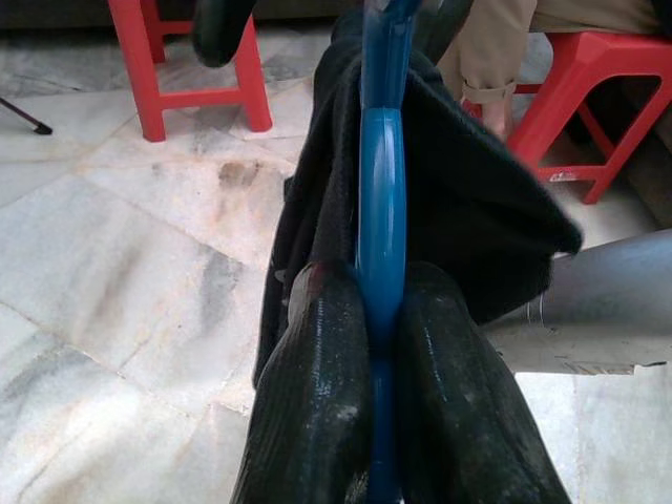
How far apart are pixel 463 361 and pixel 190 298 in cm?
88.3

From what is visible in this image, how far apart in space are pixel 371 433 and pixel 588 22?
970 mm

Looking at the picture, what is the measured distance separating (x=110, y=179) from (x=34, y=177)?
17.1cm

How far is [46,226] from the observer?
923 millimetres

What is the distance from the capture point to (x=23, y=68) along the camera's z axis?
1.163 meters

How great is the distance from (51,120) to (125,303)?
586 millimetres

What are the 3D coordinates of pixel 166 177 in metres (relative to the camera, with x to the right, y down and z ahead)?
(-0.429, -0.178, 1.026)

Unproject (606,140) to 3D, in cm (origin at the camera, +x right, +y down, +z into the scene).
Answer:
(65.4, -27.5, 105.0)

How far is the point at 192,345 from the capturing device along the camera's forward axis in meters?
0.825

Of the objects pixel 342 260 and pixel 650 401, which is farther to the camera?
pixel 650 401

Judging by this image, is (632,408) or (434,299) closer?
(434,299)

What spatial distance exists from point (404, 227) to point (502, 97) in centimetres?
89.9

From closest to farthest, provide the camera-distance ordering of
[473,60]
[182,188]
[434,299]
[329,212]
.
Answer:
1. [434,299]
2. [329,212]
3. [473,60]
4. [182,188]

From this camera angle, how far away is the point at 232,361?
2.691 feet

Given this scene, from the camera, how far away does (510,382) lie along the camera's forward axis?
0.063 m

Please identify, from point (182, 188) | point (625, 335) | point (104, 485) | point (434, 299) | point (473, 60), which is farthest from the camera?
point (182, 188)

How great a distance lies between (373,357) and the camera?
76 millimetres

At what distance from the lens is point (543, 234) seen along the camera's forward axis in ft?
0.351

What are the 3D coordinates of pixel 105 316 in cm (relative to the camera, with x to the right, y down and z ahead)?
(-47.0, 13.0, 83.3)

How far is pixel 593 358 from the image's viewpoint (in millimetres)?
312

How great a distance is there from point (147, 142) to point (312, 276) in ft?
3.752

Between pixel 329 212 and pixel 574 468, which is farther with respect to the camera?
pixel 574 468

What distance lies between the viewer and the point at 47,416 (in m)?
0.730
